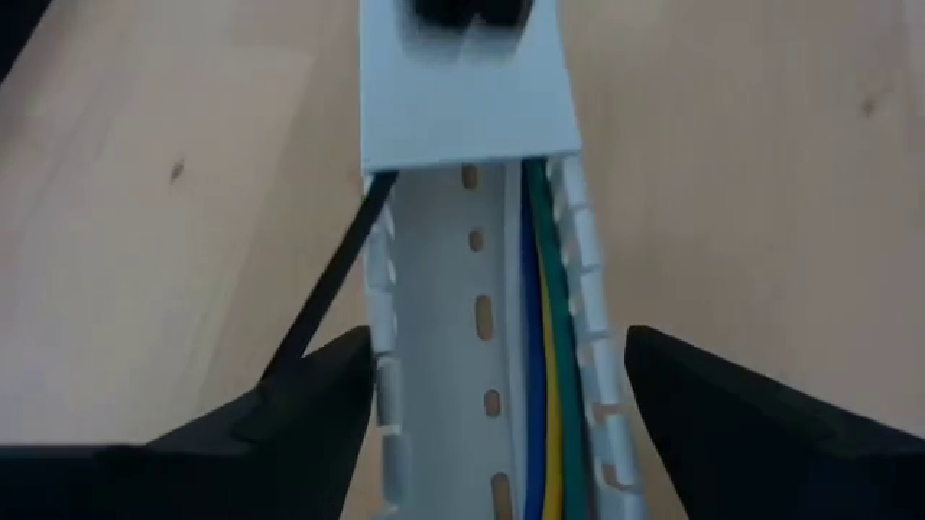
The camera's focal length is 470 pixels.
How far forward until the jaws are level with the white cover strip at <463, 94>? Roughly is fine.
around 2 centimetres
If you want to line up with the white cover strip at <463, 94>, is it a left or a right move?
left
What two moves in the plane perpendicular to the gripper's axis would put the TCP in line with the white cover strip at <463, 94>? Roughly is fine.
left 1 centimetre and up 6 centimetres
